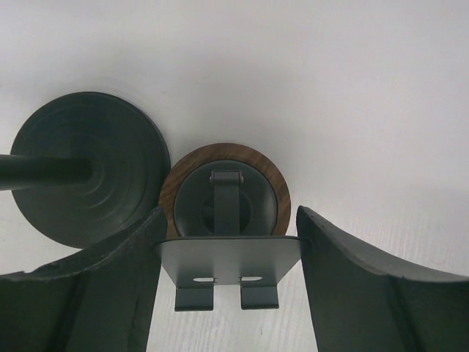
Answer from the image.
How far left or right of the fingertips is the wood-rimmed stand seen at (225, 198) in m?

left by 0.004 metres

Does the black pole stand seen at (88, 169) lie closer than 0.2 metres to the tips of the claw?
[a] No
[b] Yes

b

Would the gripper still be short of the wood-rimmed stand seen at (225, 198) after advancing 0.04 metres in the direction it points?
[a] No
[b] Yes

a

